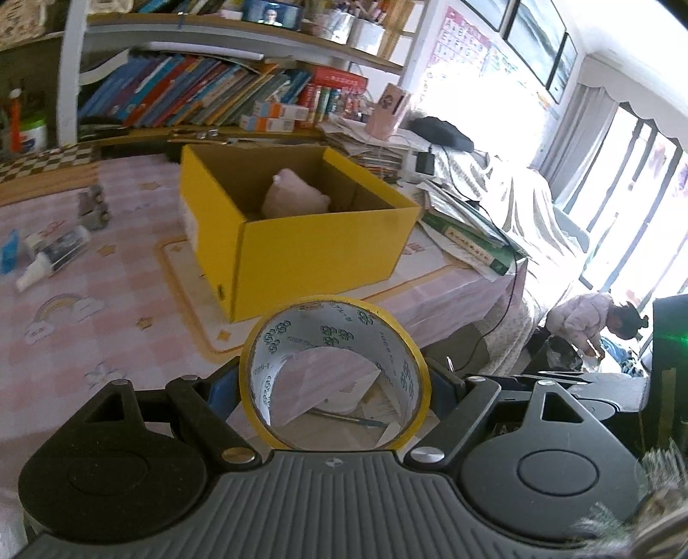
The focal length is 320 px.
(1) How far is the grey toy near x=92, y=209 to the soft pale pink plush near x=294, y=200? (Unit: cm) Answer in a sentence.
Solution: I'd say 28.4 cm.
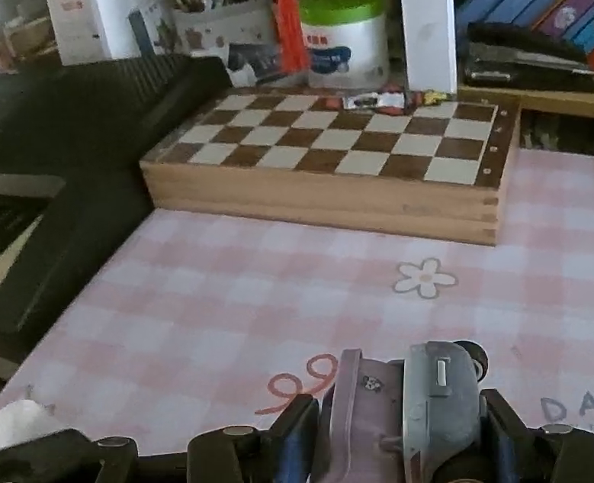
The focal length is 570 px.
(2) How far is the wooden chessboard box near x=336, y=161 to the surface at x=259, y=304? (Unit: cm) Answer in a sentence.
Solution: I'd say 11.2 cm.
